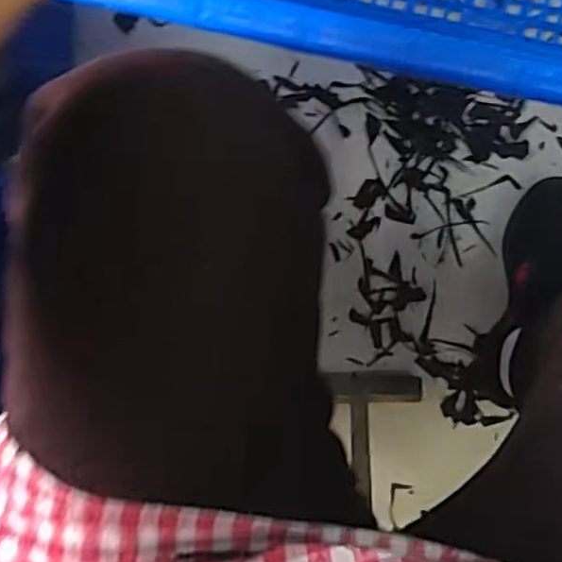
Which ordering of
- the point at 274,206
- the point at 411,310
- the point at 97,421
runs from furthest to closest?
the point at 411,310, the point at 274,206, the point at 97,421

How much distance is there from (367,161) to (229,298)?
0.433m

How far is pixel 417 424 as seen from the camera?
84.9 centimetres

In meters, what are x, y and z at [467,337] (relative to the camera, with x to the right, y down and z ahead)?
(0.222, 0.061, 0.802)

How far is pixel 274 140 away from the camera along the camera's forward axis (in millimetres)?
372

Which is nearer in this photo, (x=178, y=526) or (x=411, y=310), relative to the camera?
(x=178, y=526)

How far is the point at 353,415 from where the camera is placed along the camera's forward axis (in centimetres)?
81.6

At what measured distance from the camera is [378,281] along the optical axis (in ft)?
2.636

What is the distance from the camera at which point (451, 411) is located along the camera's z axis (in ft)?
2.725

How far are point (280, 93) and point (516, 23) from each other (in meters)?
0.278

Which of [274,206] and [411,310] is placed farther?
[411,310]

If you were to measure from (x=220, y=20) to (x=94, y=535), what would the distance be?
10.84 inches

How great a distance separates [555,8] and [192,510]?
2.057 feet

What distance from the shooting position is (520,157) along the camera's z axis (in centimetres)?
73.9

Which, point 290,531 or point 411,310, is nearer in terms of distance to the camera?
point 290,531

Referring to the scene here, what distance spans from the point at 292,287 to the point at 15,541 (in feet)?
0.624

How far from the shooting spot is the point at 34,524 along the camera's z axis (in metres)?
0.376

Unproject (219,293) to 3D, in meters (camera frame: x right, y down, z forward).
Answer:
(-0.031, 0.003, 0.372)

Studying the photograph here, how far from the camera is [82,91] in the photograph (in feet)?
1.066

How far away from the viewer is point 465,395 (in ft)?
2.688

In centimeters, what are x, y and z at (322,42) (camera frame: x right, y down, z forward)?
(2.5, -13.9, 37.6)

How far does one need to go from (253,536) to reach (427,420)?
20.36 inches

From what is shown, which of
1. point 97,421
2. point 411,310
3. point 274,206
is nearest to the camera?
point 97,421
